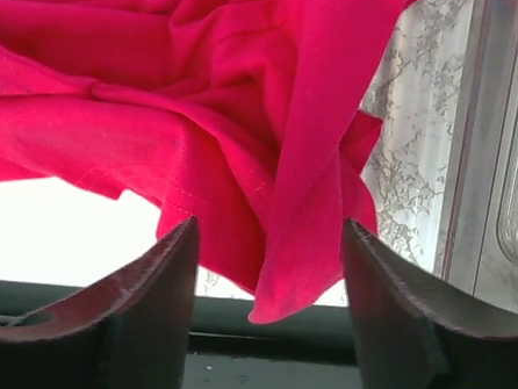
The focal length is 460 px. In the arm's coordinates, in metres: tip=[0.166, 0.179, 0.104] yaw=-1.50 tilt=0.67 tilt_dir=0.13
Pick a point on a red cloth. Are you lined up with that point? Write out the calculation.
Red cloth: pixel (175, 47)
Spot straight below the gripper: (270, 225)
Offset right in the image: about -0.047 m
Offset up in the image: about 0.064 m
Image right, in the arm's axes = (cos(yaw), sin(yaw)) = (cos(-1.50), sin(-1.50)) = (0.071, -0.997)
Image up, in the arm's axes = (-sin(yaw), cos(yaw)) = (0.997, 0.071)
Move = offset right * image right + offset up * image up = -0.047 * (0.071, -0.997) + 0.064 * (0.997, 0.071) = (0.060, 0.051) m
Goal = tip + move = (0.166, 0.179) + (0.060, 0.051) = (0.226, 0.230) m
Length of the move = sqrt(0.060^2 + 0.051^2) = 0.079 m
Lined up (within 0.02 m)? 0.079 >= 0.02, so no
